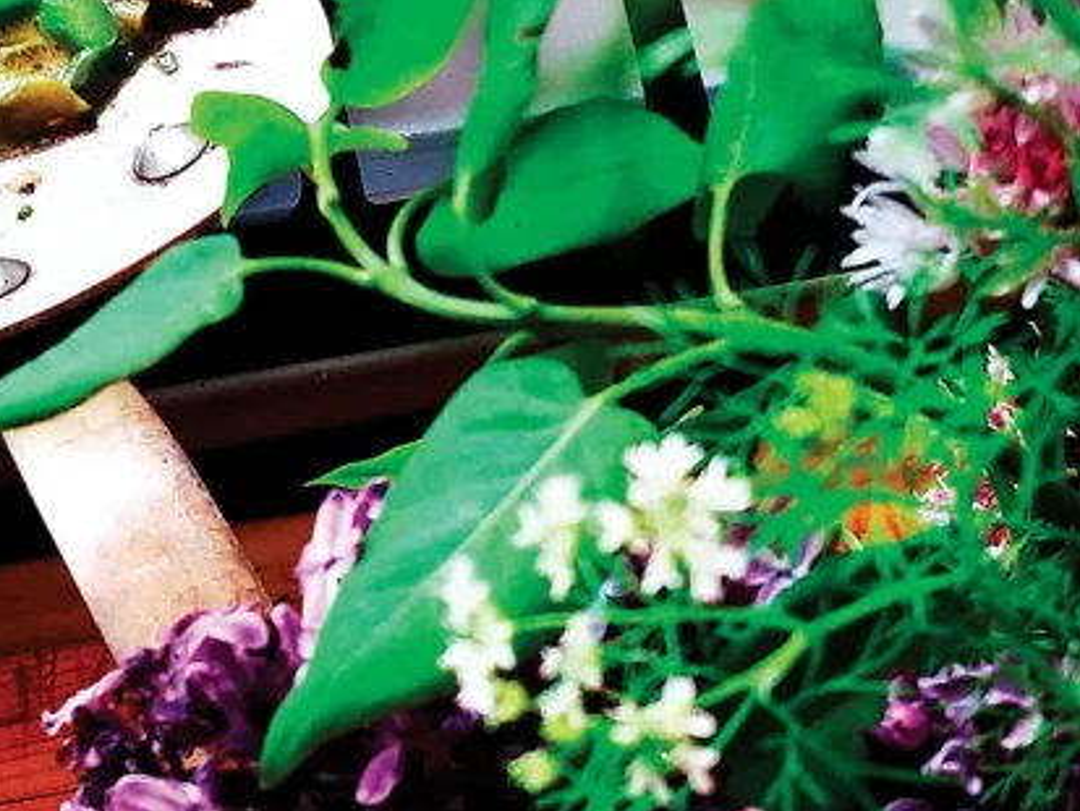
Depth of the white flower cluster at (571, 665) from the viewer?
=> 20.4 inches
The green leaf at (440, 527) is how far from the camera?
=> 21.2 inches
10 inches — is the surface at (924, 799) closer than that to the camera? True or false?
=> false
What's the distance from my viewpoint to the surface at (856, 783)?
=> 21.4 inches
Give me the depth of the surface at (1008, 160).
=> 21.5 inches
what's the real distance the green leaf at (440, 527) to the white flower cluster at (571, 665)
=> 1.2 inches
